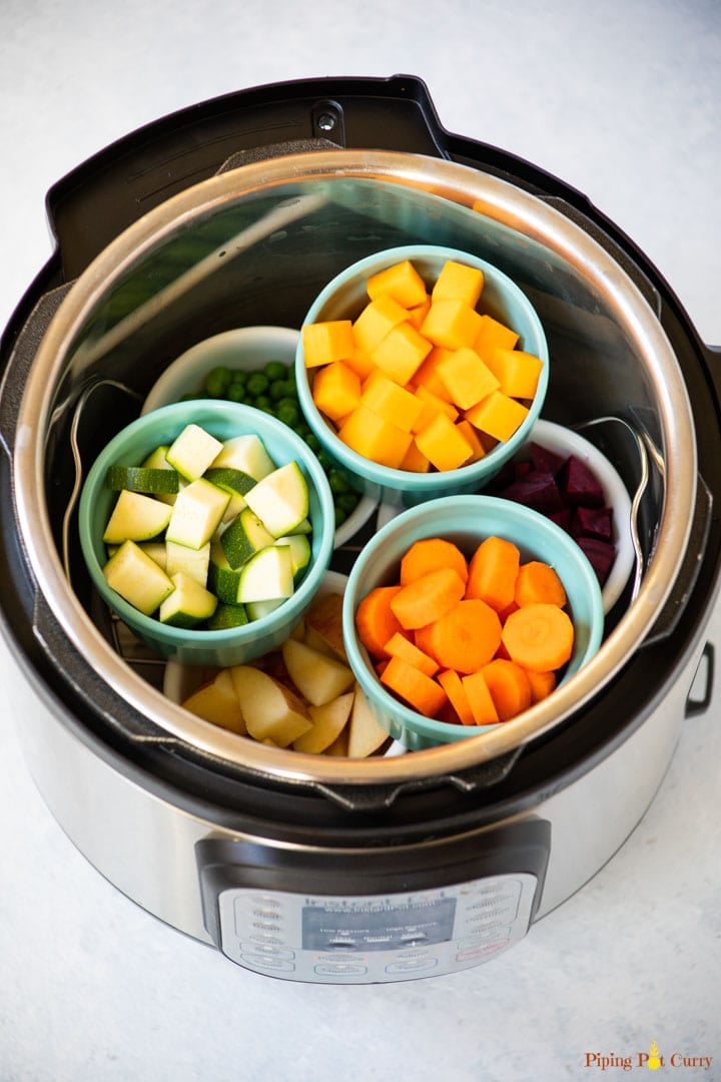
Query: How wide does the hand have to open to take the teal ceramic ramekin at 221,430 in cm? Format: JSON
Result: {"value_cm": 9.4}
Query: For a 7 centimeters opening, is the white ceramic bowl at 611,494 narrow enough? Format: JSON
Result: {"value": false}
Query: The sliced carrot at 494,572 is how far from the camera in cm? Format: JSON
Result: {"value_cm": 61.9}
